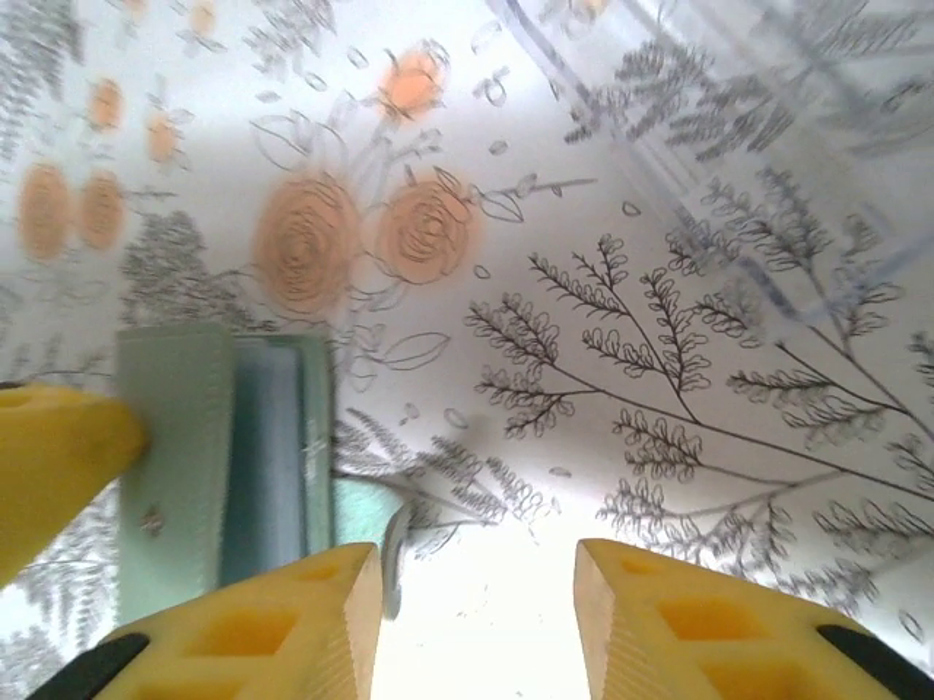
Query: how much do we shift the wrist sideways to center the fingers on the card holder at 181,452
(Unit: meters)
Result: left 0.076
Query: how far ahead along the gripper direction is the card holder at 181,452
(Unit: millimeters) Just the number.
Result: 53
